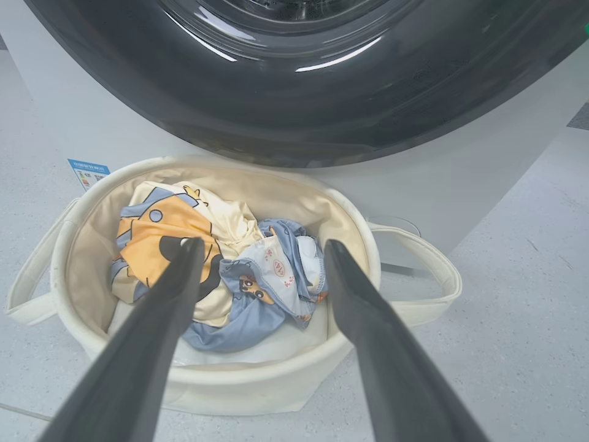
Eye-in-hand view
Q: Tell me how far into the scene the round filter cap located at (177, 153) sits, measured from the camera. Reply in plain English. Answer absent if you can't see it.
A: absent
Q: Roughly how far is the point at (564, 262) from the clothes located at (280, 269) in the actual scene? Reply in plain English. Answer absent if you can't see it.
A: My estimate is 24.3 inches.
Q: distance from camera to the basket located at (226, 381)? Reply in plain English. Answer absent if you can't see it.
A: Roughly 8.2 inches from the viewpoint.
Q: Give a pixel on the washing machine door, and its distance along the optical axis in inches. Answer absent if you can't see it.
A: (310, 104), 11.0 inches
Q: Give a pixel on the blue sticker, and its distance along the optical axis in inches. Answer absent if you can't see it.
A: (89, 172), 17.4 inches
